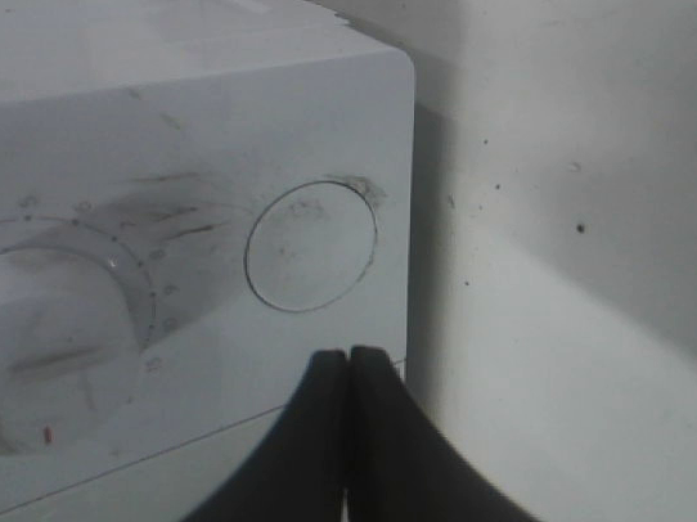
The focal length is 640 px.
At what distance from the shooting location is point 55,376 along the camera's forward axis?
0.121 metres

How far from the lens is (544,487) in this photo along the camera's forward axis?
173 mm

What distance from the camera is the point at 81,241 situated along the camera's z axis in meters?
0.129

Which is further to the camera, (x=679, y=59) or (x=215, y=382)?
(x=215, y=382)

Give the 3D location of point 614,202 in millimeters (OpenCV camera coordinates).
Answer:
(53, -12, 128)

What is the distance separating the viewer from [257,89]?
0.439 ft

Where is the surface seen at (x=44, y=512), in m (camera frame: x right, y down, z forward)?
(-0.071, 0.059, 0.155)

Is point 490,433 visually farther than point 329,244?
Yes

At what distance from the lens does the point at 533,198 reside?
15.0 centimetres

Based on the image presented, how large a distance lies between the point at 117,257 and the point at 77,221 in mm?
11

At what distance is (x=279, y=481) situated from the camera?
2.99 inches

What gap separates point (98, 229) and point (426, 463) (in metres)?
0.084

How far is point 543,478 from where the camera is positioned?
0.173 m

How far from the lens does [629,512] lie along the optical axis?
14.7 centimetres

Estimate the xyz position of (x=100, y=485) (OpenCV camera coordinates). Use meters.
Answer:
(-0.060, 0.054, 0.159)

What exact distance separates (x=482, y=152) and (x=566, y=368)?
56 mm

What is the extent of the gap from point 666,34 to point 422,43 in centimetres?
7.7

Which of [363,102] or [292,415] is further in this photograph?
[363,102]

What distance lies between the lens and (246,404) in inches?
6.66

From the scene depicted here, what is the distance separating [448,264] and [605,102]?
76 mm

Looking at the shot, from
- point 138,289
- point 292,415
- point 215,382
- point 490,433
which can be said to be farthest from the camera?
point 490,433

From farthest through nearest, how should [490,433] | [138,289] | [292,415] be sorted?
[490,433], [138,289], [292,415]

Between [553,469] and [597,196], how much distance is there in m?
0.076
